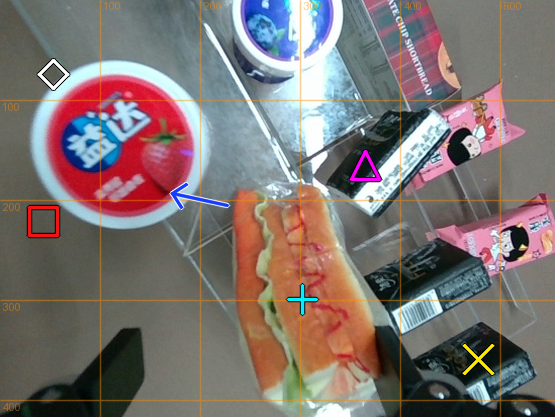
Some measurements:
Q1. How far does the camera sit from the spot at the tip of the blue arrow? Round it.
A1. 0.13 metres

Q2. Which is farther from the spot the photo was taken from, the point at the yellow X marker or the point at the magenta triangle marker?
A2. the point at the yellow X marker

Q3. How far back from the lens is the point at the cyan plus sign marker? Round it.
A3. 0.14 metres

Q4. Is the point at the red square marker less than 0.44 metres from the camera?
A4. yes

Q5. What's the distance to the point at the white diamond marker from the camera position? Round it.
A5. 0.32 metres

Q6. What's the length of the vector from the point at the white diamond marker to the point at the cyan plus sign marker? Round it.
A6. 0.30 metres

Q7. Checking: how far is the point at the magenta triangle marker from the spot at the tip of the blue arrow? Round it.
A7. 0.15 metres

